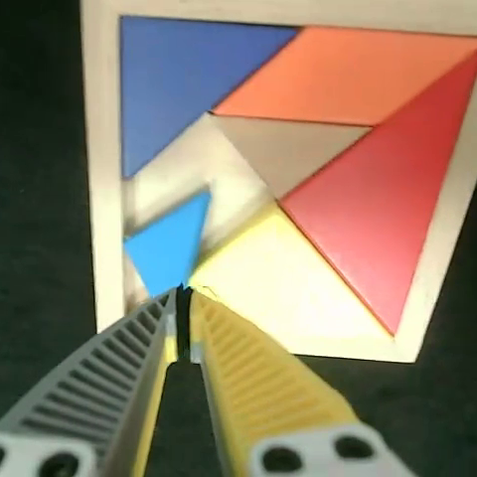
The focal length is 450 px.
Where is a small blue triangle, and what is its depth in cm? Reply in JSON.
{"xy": [168, 243], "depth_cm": 15.5}
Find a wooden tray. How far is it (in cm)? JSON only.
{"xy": [103, 199], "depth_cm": 15.0}
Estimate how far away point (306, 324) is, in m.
0.169
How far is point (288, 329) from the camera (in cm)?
17.0
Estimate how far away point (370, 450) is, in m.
0.072
